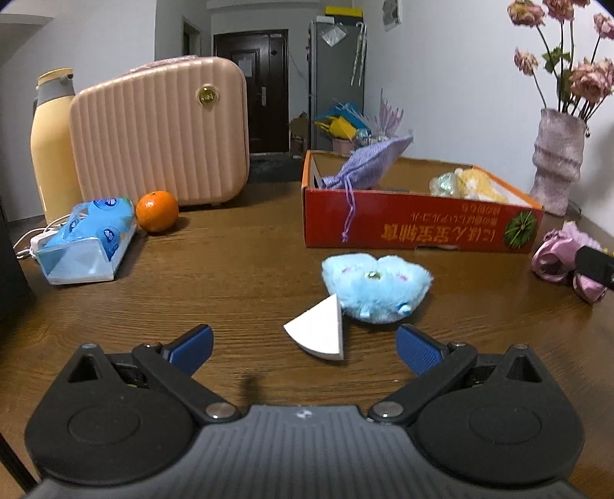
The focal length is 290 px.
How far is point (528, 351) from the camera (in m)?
0.078
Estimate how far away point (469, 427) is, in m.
0.047
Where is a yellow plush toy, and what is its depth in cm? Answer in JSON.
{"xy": [476, 186], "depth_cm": 36.6}
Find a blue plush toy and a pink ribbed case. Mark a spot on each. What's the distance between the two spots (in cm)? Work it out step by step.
Blue plush toy: pixel (373, 285), depth ≈ 20.5 cm
Pink ribbed case: pixel (161, 130), depth ≈ 35.5 cm
Gap in the image plane ≈ 33.4 cm
Depth gap = 35.5 - 20.5 = 15.0 cm
Straight-line distance = sqrt(gap in the image plane^2 + depth gap^2) = sqrt(33.4^2 + 15.0^2) = 36.6 cm
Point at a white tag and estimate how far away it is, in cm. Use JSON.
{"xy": [321, 334], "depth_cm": 18.6}
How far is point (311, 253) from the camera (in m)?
0.320
